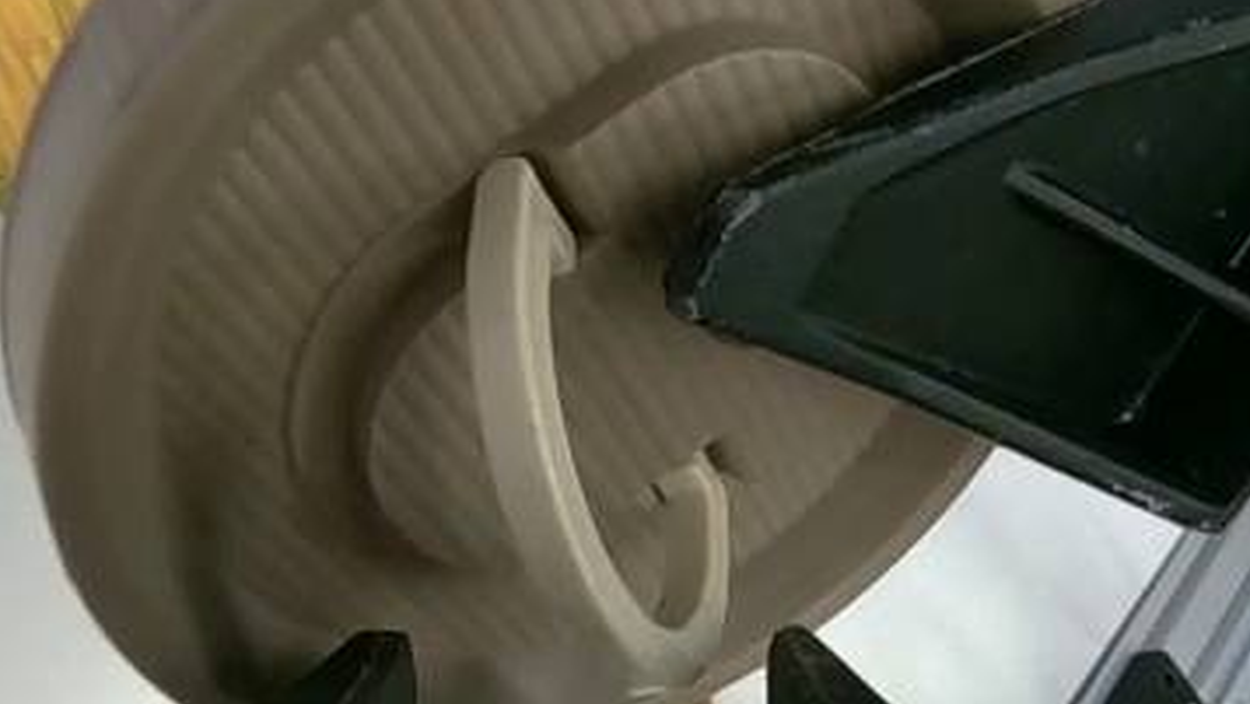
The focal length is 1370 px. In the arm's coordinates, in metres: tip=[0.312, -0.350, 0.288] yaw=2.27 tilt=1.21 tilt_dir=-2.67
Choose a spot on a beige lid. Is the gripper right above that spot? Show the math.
Beige lid: at (386, 131)
Going straight down, the gripper lands at: (579, 661)
Offset right in the image ≈ -0.037 m
Offset up in the image ≈ 0.038 m
Image right, in the arm's axes = (cos(yaw), sin(yaw)) = (cos(2.27), sin(2.27)) = (-0.644, 0.765)
Image up, in the arm's axes = (-sin(yaw), cos(yaw)) = (-0.765, -0.644)
Move = offset right × image right + offset up × image up = -0.037 × (-0.644, 0.765) + 0.038 × (-0.765, -0.644) = (-0.005, -0.053) m
New position = tip + move = (0.312, -0.350) + (-0.005, -0.053) = (0.307, -0.403) m
Length of the move = √((-0.005)² + (-0.053)²) = 0.053 m
Lined up (within 0.02 m)? 0.053 ≥ 0.02, so no
